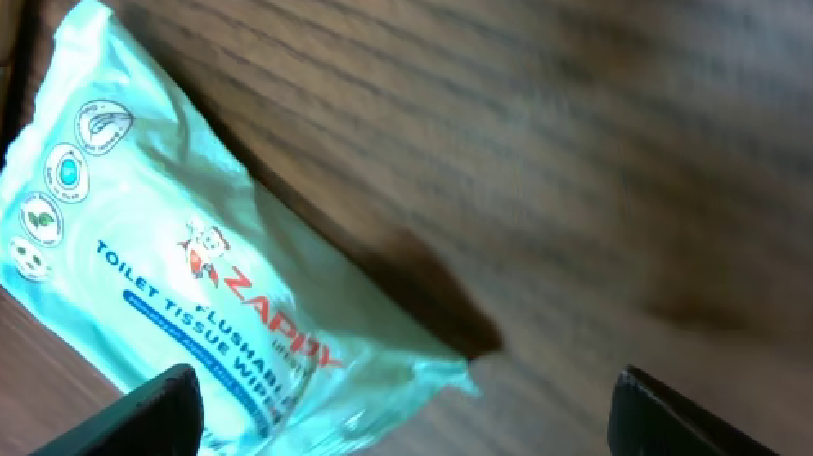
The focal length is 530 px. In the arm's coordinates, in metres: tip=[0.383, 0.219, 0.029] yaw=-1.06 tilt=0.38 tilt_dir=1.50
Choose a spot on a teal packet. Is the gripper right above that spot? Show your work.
Teal packet: pixel (151, 254)
Going straight down, the gripper lands at: (449, 315)
Offset right in the image ~ -0.063 m
Offset up in the image ~ 0.017 m
Image right, in the arm's axes = (cos(yaw), sin(yaw)) = (cos(-1.06), sin(-1.06)) = (0.489, -0.872)
Image up, in the arm's axes = (-sin(yaw), cos(yaw)) = (0.872, 0.489)
Move = offset right * image right + offset up * image up = -0.063 * (0.489, -0.872) + 0.017 * (0.872, 0.489) = (-0.016, 0.063) m
New position = tip + move = (0.383, 0.219) + (-0.016, 0.063) = (0.367, 0.282) m
Length of the move = sqrt((-0.016)**2 + 0.063**2) = 0.065 m
Lined up (within 0.02 m)? 0.065 >= 0.02, so no
